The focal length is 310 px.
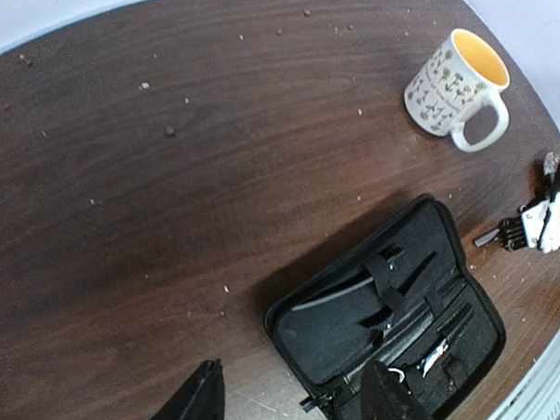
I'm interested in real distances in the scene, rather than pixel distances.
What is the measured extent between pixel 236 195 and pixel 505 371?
0.390 meters

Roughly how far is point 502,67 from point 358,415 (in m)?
0.412

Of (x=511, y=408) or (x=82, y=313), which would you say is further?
(x=511, y=408)

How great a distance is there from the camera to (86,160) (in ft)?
0.897

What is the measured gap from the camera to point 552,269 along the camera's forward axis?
0.353m

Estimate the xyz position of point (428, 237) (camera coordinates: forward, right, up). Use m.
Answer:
(0.295, 0.152, -0.027)

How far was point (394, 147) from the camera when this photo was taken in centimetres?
35.0

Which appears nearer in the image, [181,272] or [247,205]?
[181,272]

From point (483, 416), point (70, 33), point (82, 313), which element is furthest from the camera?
point (70, 33)

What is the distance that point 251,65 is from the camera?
13.67 inches

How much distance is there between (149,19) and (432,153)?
0.415 metres

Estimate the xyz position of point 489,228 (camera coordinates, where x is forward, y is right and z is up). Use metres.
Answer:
(0.345, 0.273, -0.023)

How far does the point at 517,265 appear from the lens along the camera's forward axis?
0.338m

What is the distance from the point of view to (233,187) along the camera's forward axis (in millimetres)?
295

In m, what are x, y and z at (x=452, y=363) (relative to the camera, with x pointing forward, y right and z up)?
(0.268, 0.181, -0.162)

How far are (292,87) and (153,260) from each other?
0.243 meters

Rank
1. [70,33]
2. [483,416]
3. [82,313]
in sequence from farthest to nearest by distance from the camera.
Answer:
[70,33] > [483,416] > [82,313]

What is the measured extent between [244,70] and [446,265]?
319 millimetres

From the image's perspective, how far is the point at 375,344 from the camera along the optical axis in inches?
10.17

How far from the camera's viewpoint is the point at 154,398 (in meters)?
0.221

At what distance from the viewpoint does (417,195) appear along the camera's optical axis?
1.098ft

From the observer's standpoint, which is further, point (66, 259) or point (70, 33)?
point (70, 33)

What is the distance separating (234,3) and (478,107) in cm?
35.5
